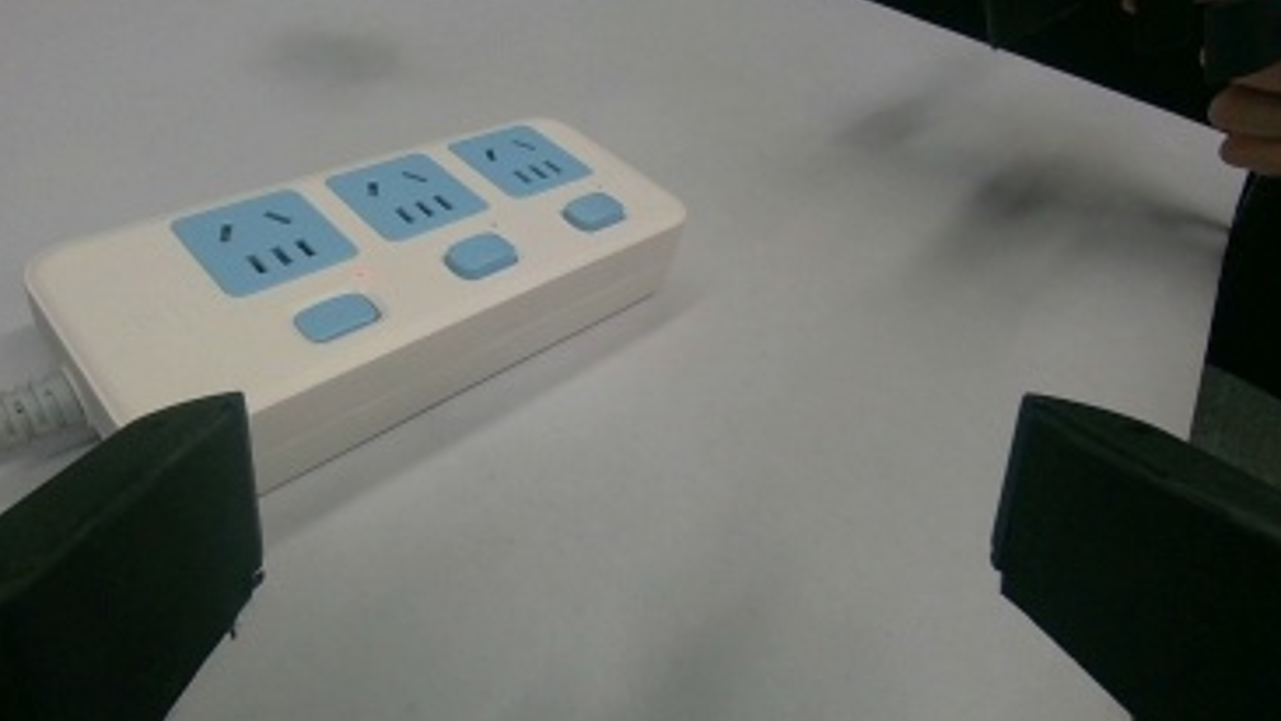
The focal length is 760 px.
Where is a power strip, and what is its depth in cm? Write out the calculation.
Location: (358, 288)
Edges: (77, 391), (681, 224)
Apparent size = √((681 − 77)² + (391 − 224)²) = 627 px
True size ≈ 15.9 cm
Depth = focal length × true size / apparent size = 760 × 15.9 / 627 = 19.3 cm
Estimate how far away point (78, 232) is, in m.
0.22
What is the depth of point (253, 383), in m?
0.16
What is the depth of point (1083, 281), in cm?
30.0
